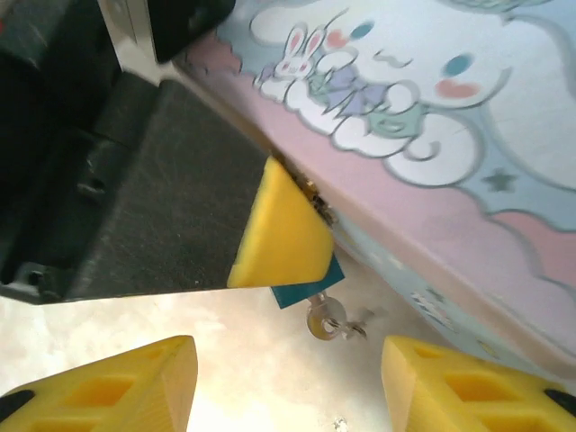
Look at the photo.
between the silvery key at <327, 320> and the surface at <368, 156> which is further from camera
Tell me briefly.
The silvery key at <327, 320> is deeper.
The small teal padlock at <306, 286> to the silvery key at <327, 320>, how far? Tell me briefly.
Approximately 0.6 in.
i need the depth for the small teal padlock at <306, 286>
Tell me briefly.
Estimated at 4.4 in.
Let me know the depth of the surface at <166, 418>. Tell me briefly.
I'd estimate 2.9 in.
Which lies at a shorter distance from the camera: the surface at <236, 337> or the surface at <540, 173>? Tell me briefly.
The surface at <540, 173> is closest.
Please tell me the depth of the surface at <212, 173> as seen from the camera. Tell me briefly.
The camera is 3.5 in from the surface at <212, 173>.
Using depth, how far is the surface at <236, 337> from the surface at <212, 173>? Tell me briefly.
About 4.6 in, straight-line.
Measure how far the surface at <497, 125> and the surface at <453, 285> are from each other. Tell me briefly.
Approximately 1.6 in.
